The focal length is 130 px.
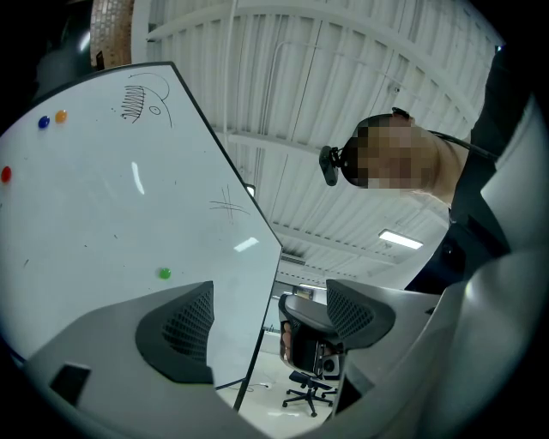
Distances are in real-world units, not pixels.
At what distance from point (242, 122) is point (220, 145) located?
1290 millimetres

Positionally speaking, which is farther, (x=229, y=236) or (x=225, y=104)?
(x=225, y=104)

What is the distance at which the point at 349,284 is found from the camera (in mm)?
68

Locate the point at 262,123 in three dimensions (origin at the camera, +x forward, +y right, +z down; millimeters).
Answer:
(1359, -150, -1178)

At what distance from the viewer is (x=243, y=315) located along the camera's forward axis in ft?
1.691

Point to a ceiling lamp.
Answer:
(401, 240)

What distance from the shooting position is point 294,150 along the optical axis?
1421mm

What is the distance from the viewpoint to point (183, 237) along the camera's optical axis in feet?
1.071

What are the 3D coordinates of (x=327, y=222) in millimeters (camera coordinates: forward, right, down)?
(2425, 1033, 59)

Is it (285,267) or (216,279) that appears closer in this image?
(216,279)

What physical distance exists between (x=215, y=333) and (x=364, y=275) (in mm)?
4976

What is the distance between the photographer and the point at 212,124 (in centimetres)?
138.8

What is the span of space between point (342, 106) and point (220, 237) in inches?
66.35

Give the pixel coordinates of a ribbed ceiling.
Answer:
(343, 77)

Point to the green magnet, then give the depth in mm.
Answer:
(164,273), 262 mm

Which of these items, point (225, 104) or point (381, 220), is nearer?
point (225, 104)

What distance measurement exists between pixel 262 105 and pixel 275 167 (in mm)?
833

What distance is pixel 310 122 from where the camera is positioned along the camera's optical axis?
1255 millimetres

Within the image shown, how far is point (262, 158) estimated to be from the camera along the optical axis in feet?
5.675

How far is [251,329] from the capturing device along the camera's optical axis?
1.814 ft
